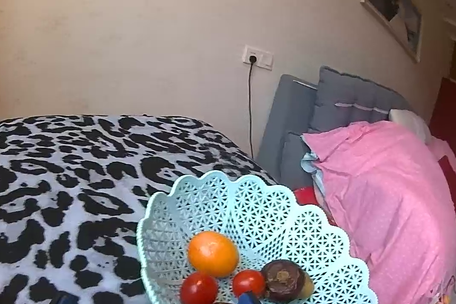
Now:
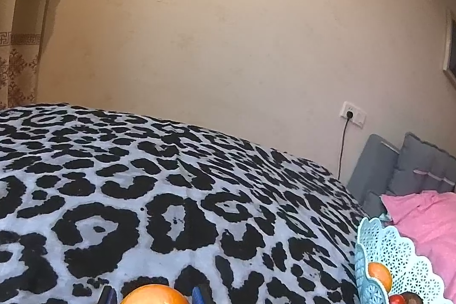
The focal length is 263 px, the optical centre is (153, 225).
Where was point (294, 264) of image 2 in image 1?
[77, 255]
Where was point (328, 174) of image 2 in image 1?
[199, 125]
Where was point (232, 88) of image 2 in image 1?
[116, 59]
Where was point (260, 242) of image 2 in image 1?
[39, 237]
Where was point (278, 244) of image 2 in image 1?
[64, 234]
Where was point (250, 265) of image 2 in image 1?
[17, 267]
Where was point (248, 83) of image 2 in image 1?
[132, 50]
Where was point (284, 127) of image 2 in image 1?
[179, 85]
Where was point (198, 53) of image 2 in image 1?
[74, 32]
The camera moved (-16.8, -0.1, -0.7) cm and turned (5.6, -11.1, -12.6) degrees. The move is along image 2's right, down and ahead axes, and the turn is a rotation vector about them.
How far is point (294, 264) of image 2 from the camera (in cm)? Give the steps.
Same point in image 1: (77, 255)
Lens distortion: too large to triangulate
Depth: about 23.2 cm
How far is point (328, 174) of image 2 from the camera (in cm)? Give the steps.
Same point in image 1: (199, 125)
Lens distortion: too large to triangulate
Depth: about 48.2 cm
